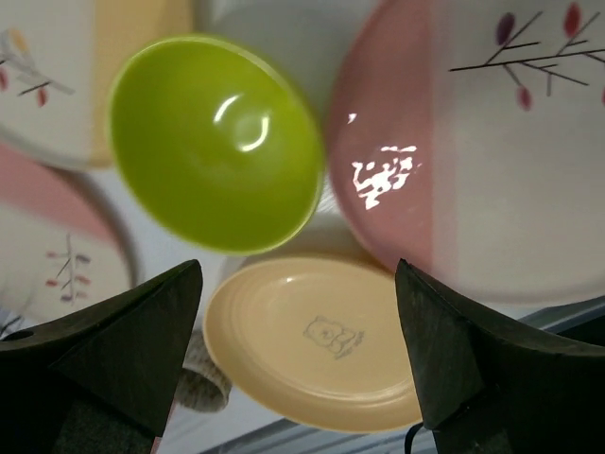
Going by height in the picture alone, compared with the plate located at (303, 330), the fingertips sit higher.
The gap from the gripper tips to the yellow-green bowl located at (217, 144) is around 11 cm.
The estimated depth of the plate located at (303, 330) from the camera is 31 cm.
